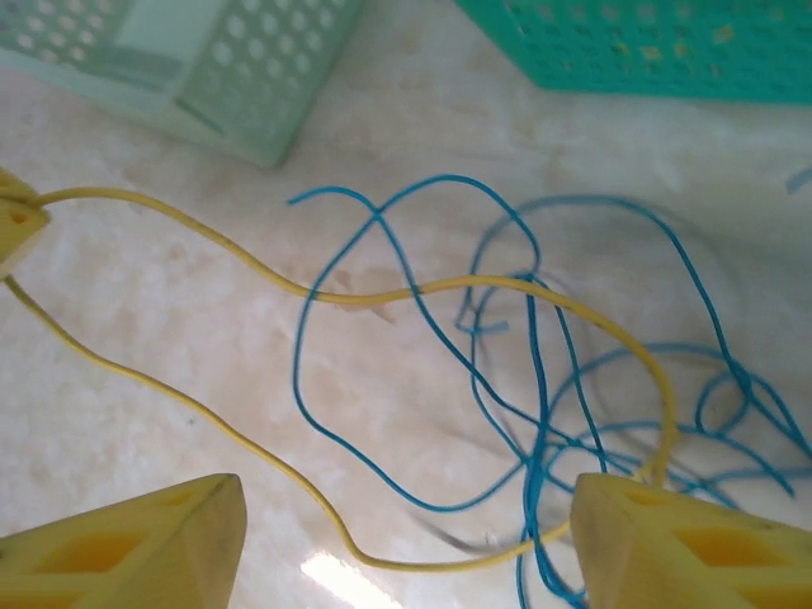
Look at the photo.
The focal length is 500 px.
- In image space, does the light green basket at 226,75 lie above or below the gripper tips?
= above
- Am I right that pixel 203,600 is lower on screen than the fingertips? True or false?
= true
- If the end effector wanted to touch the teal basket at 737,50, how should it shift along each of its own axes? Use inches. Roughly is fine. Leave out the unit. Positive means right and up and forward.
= 4, 3, 4
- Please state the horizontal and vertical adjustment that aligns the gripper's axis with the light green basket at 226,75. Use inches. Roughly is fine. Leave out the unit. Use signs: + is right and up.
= -3, 3
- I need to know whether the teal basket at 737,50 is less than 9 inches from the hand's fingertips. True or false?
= true
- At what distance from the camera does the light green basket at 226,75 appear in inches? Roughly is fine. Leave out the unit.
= 9
